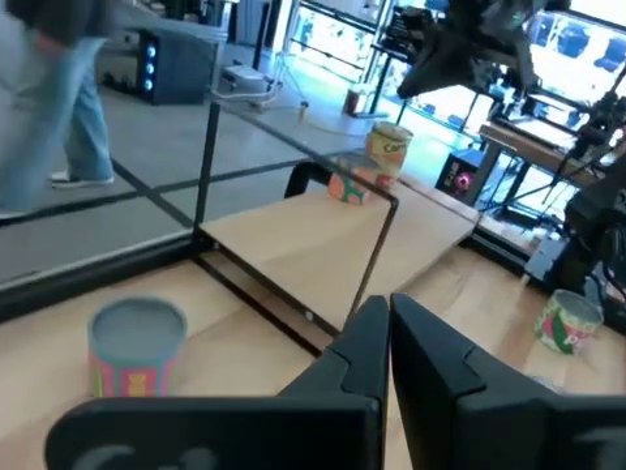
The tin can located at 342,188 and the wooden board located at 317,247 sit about 15.8 cm from each other.
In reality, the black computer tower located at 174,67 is 58.1 cm wide.
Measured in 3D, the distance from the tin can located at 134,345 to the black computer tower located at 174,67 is 345.6 cm.
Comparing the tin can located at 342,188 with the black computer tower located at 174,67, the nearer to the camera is the tin can.
